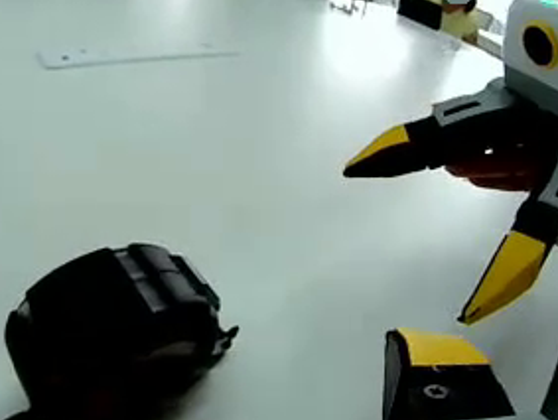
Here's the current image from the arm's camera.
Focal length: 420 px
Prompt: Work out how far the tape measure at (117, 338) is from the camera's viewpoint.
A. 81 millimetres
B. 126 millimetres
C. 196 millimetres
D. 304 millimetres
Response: B

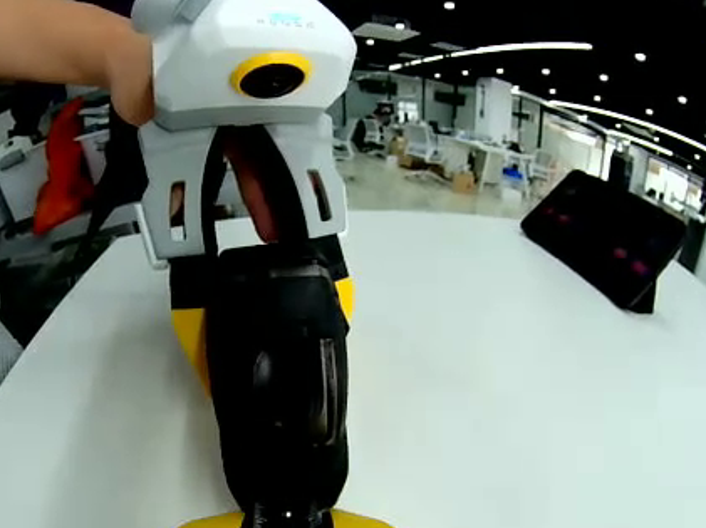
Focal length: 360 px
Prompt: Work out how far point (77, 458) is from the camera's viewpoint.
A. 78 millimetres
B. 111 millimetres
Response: B

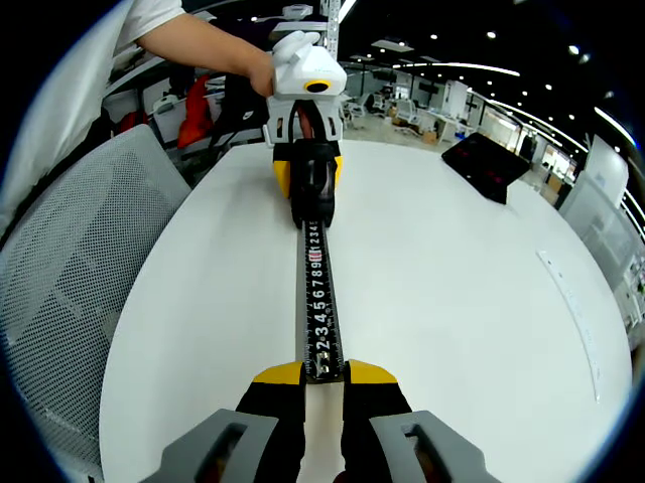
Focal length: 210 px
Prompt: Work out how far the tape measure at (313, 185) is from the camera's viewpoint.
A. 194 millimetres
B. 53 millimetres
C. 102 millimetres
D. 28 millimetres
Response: A

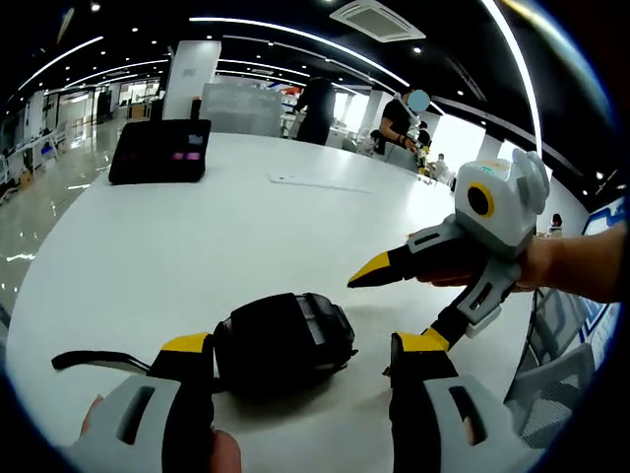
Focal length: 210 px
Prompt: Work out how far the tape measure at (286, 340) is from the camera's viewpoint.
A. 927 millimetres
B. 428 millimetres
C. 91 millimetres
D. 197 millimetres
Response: C

